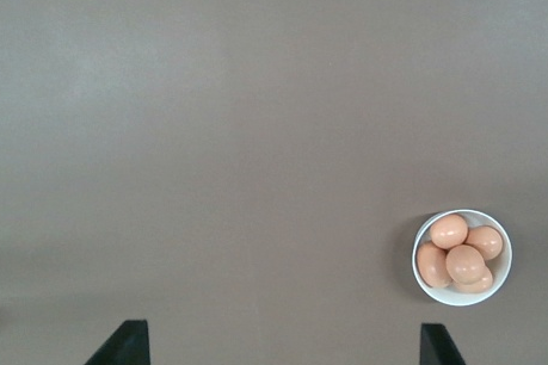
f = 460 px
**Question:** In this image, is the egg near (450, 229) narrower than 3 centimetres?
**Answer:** No

